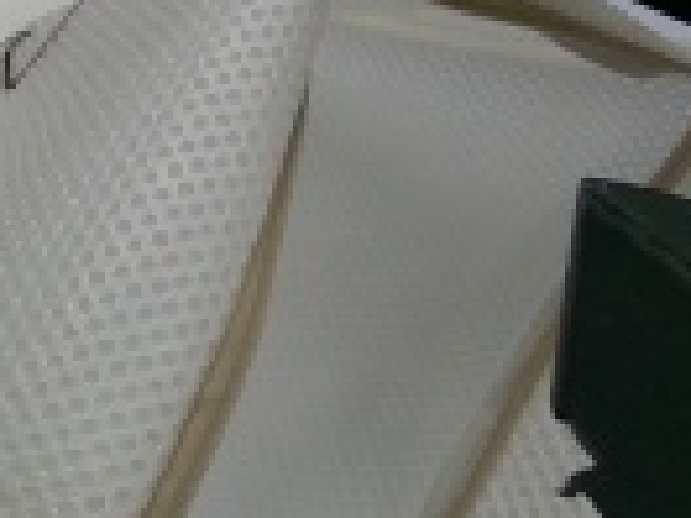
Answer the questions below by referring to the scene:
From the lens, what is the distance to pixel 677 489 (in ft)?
0.292

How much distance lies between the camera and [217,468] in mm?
267

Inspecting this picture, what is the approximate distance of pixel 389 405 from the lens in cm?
28.9

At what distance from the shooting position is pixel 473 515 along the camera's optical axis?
267 millimetres

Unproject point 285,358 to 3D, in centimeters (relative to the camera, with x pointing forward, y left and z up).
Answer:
(29.6, 1.6, -2.5)

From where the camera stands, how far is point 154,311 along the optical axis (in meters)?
0.190

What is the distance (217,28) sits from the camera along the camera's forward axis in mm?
218

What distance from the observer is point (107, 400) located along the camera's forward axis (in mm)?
181

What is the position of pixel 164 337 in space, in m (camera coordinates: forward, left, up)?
(0.189, 0.030, -0.013)

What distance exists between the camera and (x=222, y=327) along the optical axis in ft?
0.644

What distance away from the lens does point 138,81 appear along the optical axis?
0.720 feet

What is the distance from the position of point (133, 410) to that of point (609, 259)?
4.12 inches

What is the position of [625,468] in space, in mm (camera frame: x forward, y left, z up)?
(95, -21, -16)
